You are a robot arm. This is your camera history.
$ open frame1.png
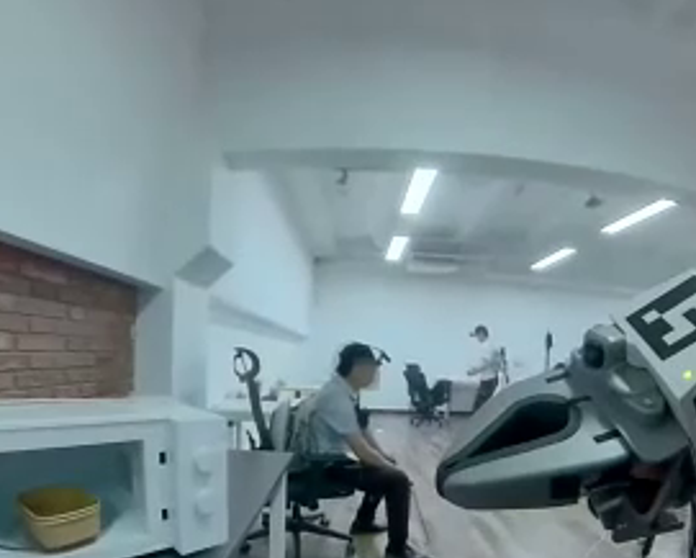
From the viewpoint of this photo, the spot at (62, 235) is forty-two inches away.
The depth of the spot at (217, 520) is twenty-three inches.
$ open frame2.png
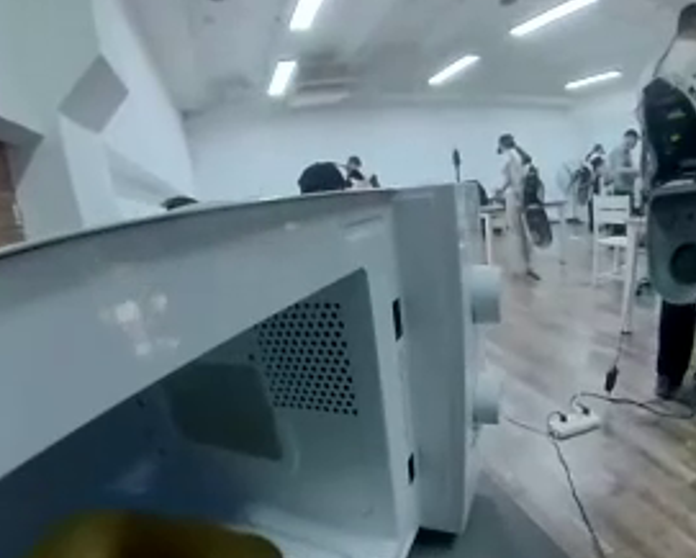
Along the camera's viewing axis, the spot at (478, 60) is one hundred eighty-three inches out.
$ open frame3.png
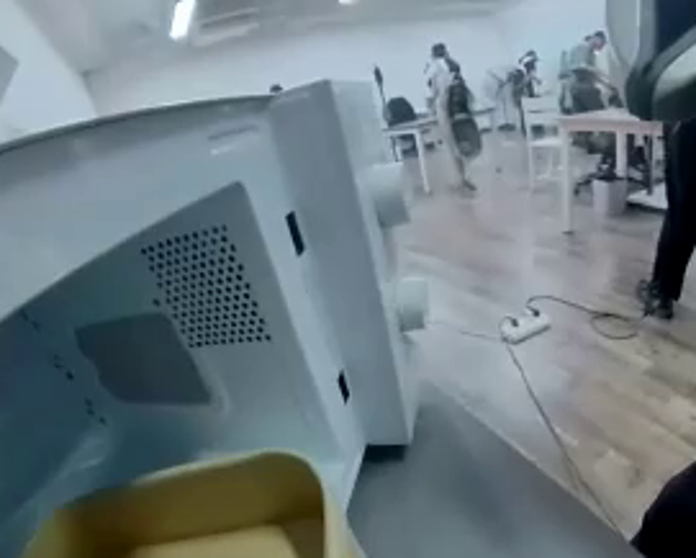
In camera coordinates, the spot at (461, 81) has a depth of one hundred seventy-three inches.
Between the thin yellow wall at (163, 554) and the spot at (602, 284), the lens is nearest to the thin yellow wall at (163, 554).
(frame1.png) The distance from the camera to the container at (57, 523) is sixteen inches.
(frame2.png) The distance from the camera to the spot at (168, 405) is eleven inches.
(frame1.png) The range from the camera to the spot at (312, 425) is seventy-five inches.
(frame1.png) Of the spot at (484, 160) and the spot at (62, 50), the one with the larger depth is the spot at (484, 160).
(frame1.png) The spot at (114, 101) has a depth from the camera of fifty-two inches.
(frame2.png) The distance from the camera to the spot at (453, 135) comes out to one hundred eighty-eight inches.
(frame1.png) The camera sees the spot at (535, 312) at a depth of one hundred ninety-eight inches.
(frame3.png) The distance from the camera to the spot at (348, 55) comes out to one hundred seventy-six inches.
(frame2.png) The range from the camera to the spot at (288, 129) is one hundred eighty-four inches.
